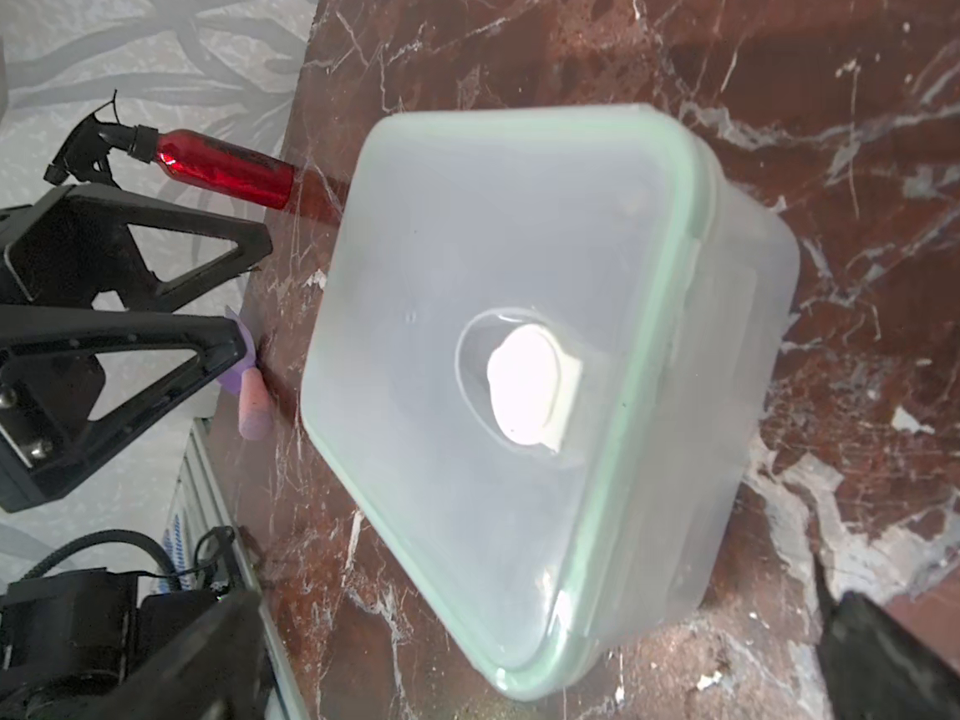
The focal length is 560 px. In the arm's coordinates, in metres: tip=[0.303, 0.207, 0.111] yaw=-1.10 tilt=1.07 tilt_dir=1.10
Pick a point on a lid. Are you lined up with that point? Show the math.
Lid: at (521, 222)
Going straight down, the gripper lands at: (802, 571)
Gap right in the image ≈ -0.035 m
Gap up in the image ≈ 0.087 m
Image right, in the arm's axes = (cos(yaw), sin(yaw)) = (cos(-1.10), sin(-1.10)) = (0.454, -0.891)
Image up, in the arm's axes = (-sin(yaw), cos(yaw)) = (0.891, 0.454)
Move = gap right * image right + gap up * image up = -0.035 * (0.454, -0.891) + 0.087 * (0.891, 0.454) = (0.062, 0.071) m
Target = tip + move = (0.303, 0.207) + (0.062, 0.071) = (0.365, 0.278) m
Distance to move = sqrt(0.062^2 + 0.071^2) = 0.094 m
Lined up (within 0.02 m)? 0.094 >= 0.02, so no
